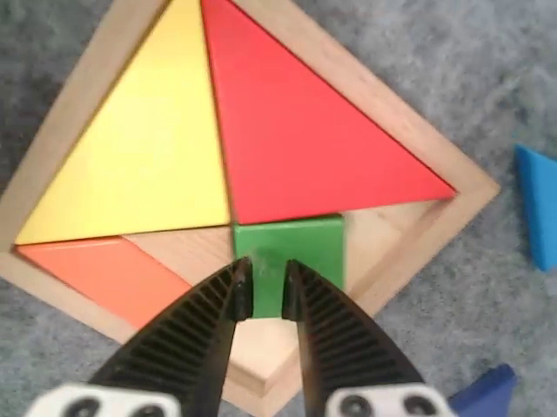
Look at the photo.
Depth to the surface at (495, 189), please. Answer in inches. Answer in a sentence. Along the camera's viewing axis, the surface at (495, 189) is 5.0 inches out.
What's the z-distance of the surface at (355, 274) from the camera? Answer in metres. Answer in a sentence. The surface at (355, 274) has a depth from the camera of 0.142 metres.
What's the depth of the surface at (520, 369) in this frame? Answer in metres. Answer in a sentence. The surface at (520, 369) lies at roughly 0.165 metres from the camera.
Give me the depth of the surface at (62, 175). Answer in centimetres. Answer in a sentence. The range from the camera to the surface at (62, 175) is 12.4 centimetres.
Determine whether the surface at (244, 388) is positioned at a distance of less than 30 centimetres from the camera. yes
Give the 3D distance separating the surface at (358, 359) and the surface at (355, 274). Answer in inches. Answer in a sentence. A string stretched from the surface at (358, 359) to the surface at (355, 274) would measure 2.2 inches.
